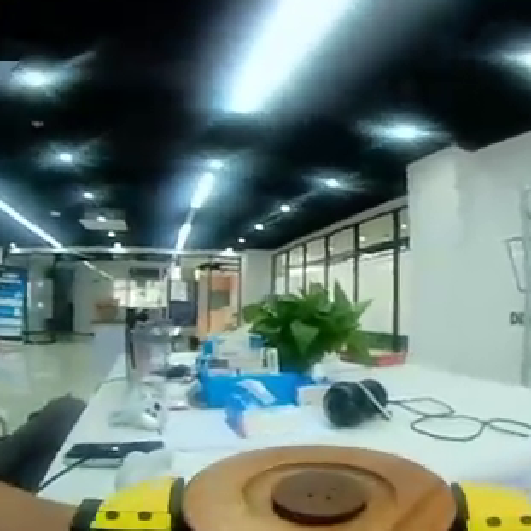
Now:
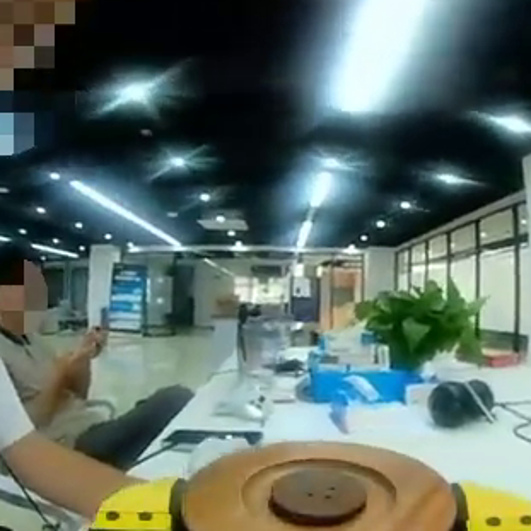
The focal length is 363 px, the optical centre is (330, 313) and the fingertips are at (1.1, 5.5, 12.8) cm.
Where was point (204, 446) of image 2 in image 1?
[133, 459]
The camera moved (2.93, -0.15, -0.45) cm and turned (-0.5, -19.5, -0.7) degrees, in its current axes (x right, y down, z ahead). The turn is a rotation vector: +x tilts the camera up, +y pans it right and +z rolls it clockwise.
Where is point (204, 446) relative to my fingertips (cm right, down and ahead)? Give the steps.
Same point in image 1: (133, 459)
Lens distortion: too large to triangulate
Depth by eye ~ 22.8 cm
Right of the camera ~ -8.8 cm
Down from the camera ~ 9.2 cm
Offset = (right, down, depth) - fingertips = (-8.8, 9.2, 22.8) - (1.1, 5.5, 12.8) = (-9.9, 3.7, 10.0) cm
Would the fingertips close on that exact spot? no
